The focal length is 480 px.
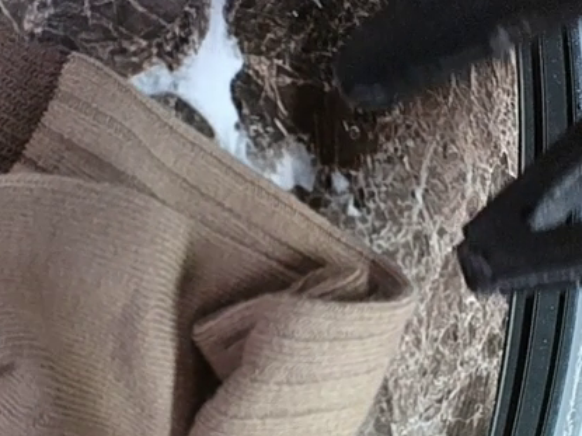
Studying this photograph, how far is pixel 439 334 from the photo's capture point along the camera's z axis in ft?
0.437

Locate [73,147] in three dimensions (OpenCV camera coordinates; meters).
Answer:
(-0.036, -0.012, 0.073)

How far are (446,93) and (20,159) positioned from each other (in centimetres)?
11.1

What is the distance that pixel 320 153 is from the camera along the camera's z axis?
0.353ft

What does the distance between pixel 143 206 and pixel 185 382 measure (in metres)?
0.031

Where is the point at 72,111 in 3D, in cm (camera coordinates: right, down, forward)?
(-3.6, -1.8, 7.3)

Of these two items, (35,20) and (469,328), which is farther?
(469,328)

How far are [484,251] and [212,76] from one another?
6.2 cm

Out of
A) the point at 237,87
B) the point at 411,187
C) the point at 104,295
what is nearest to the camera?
the point at 104,295

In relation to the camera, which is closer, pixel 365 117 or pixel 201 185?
pixel 201 185

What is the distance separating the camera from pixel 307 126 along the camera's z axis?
0.347 ft

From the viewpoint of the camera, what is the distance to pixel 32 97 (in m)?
0.071

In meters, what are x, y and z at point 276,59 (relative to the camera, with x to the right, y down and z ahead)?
(-0.003, -0.034, 0.101)

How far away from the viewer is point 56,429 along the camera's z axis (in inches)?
2.66

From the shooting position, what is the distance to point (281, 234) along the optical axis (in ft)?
0.291

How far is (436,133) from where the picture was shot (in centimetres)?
12.9

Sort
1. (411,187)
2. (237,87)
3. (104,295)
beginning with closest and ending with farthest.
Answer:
(104,295) < (237,87) < (411,187)

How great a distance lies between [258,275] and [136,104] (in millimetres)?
37

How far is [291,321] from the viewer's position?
0.070m

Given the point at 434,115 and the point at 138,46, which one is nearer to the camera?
the point at 138,46

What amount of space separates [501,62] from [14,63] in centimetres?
14.4

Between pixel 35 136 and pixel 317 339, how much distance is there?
0.056 metres

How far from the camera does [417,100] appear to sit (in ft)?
0.409
